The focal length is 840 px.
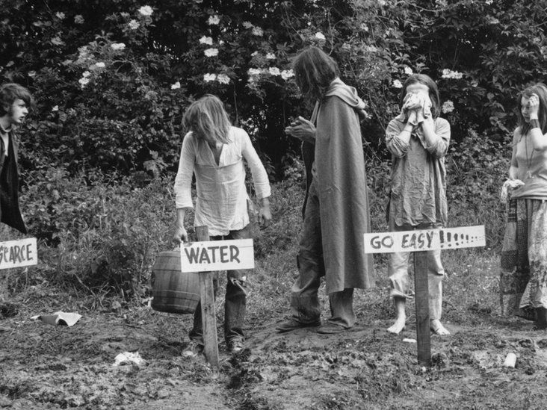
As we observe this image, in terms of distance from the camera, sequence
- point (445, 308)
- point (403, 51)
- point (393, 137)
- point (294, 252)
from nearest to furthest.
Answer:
point (393, 137) < point (445, 308) < point (294, 252) < point (403, 51)

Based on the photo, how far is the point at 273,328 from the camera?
6.84 metres

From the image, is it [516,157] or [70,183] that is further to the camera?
[70,183]

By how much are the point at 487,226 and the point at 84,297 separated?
4.73 meters

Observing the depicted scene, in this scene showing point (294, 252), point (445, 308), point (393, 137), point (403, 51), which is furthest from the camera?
point (403, 51)

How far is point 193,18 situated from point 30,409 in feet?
22.8

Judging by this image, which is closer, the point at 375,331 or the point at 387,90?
the point at 375,331

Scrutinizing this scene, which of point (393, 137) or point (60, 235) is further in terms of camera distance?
point (60, 235)

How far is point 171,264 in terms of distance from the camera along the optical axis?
644 cm

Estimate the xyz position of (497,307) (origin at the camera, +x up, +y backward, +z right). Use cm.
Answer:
(-91, -749, 198)

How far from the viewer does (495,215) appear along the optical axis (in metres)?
9.95

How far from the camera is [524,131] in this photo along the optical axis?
6877 mm

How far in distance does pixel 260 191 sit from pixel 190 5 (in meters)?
5.13

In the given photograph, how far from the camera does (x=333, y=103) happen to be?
6334 mm

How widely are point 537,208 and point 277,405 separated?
327 centimetres

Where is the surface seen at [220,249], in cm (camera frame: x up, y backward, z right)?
(-29, -539, -34)

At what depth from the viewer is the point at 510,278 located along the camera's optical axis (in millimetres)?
7005

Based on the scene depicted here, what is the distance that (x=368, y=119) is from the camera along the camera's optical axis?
35.1 ft

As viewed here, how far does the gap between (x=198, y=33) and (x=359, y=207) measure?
500cm

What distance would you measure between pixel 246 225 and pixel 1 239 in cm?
337

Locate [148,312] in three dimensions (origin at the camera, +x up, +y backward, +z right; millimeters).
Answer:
(-987, -7713, -1148)

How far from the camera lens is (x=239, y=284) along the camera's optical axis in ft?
19.6

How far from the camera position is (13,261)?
5.10 metres
